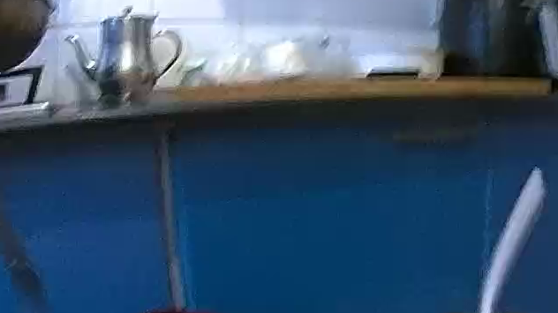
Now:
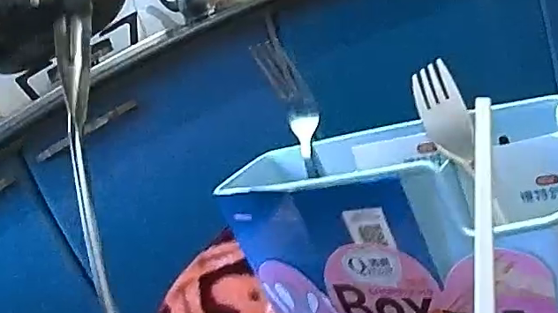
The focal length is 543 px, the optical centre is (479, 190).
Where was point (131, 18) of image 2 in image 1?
[36, 71]
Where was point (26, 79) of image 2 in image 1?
out of view
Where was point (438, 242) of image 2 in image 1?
out of view
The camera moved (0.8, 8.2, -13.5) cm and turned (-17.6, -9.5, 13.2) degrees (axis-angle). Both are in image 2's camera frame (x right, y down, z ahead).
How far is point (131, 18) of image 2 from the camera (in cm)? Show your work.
Match in image 1: (36, 71)
Lens distortion: too large to triangulate
Estimated depth ≈ 75.0 cm
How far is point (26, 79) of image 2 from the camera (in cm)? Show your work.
Match in image 1: out of view, so can't triangulate
Estimated depth ≈ 65.1 cm
